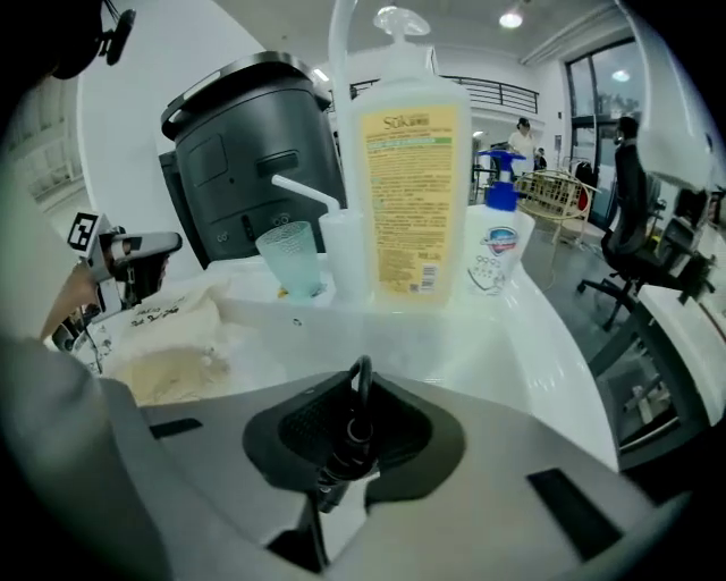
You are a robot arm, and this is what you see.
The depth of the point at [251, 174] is 378 mm.
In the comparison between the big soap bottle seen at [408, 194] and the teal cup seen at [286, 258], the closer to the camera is the big soap bottle.
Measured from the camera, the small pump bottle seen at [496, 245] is 142 mm away.
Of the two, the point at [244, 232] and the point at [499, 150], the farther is the point at [244, 232].
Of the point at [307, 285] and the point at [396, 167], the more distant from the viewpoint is the point at [307, 285].
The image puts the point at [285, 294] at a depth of 270 mm.
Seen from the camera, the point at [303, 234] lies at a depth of 203 mm.
